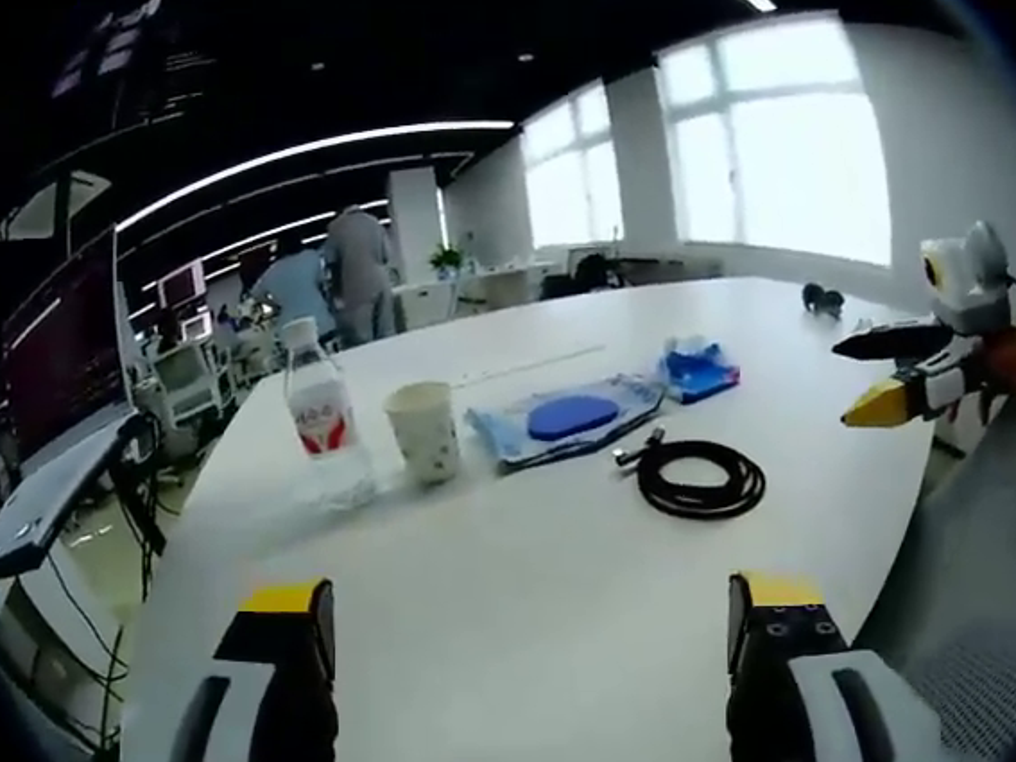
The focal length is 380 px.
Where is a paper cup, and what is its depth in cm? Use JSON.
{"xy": [427, 431], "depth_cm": 32.2}
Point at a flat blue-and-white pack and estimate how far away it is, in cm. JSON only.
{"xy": [565, 418], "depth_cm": 41.2}
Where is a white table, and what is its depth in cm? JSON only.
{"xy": [520, 590], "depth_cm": 22.8}
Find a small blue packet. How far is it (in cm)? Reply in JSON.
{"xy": [697, 368], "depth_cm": 48.2}
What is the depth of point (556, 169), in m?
3.551
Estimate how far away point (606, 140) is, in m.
2.783
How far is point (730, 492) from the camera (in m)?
0.269
